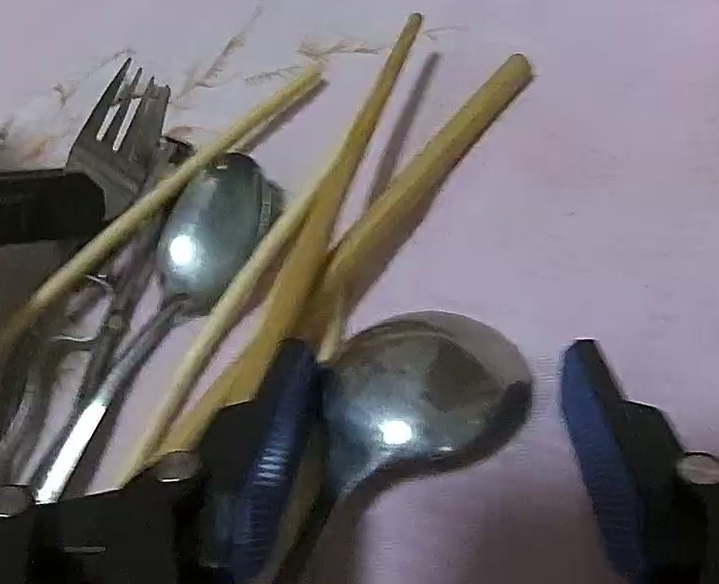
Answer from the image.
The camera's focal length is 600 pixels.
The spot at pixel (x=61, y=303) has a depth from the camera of 17cm.
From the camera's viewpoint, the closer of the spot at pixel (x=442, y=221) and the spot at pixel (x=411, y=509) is the spot at pixel (x=411, y=509).
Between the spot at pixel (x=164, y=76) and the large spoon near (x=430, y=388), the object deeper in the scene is the spot at pixel (x=164, y=76).
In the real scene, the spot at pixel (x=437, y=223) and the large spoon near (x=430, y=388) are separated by 5cm, point to point.
